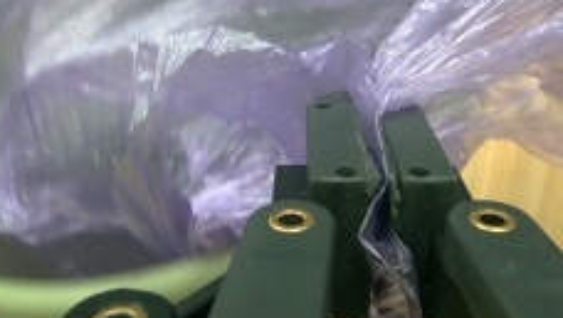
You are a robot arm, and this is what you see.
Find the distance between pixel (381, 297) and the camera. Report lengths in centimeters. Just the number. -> 8.8
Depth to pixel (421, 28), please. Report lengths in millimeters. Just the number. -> 127
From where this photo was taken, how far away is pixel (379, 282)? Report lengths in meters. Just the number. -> 0.086
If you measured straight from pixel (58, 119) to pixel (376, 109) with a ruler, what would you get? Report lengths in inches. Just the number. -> 3.7
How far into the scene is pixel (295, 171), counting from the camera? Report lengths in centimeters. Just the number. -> 10.0
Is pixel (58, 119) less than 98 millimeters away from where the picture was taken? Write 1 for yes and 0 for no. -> 0
